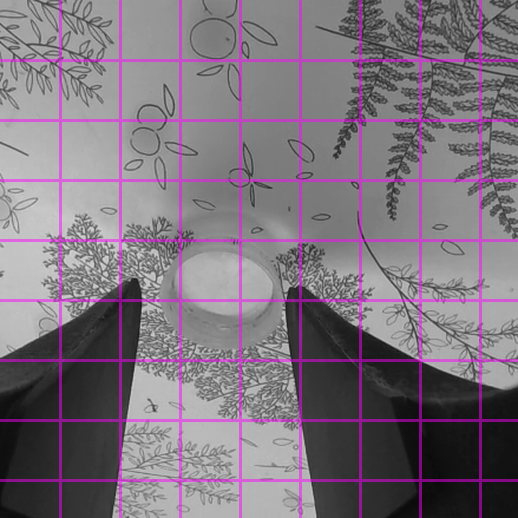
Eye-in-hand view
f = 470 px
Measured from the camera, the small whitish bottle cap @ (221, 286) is 167 mm away.
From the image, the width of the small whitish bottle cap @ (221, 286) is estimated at 45 mm.
